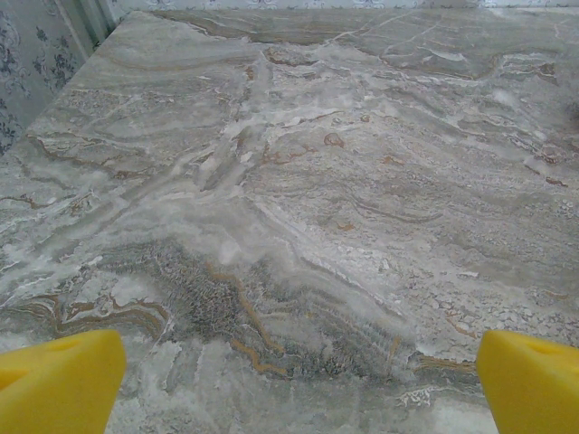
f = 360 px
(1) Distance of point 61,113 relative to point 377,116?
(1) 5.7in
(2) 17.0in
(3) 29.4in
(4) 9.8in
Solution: (4) 9.8in
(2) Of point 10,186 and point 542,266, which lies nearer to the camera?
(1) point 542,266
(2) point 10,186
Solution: (1) point 542,266
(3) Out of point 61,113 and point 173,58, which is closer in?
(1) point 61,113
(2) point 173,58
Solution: (1) point 61,113
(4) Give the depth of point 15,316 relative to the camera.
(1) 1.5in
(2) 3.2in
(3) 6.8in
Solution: (3) 6.8in
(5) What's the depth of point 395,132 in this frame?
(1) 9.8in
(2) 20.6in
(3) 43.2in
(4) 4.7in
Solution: (1) 9.8in
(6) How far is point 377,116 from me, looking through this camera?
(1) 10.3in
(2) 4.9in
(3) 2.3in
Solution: (1) 10.3in
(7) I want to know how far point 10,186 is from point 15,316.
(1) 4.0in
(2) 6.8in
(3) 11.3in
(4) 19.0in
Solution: (1) 4.0in
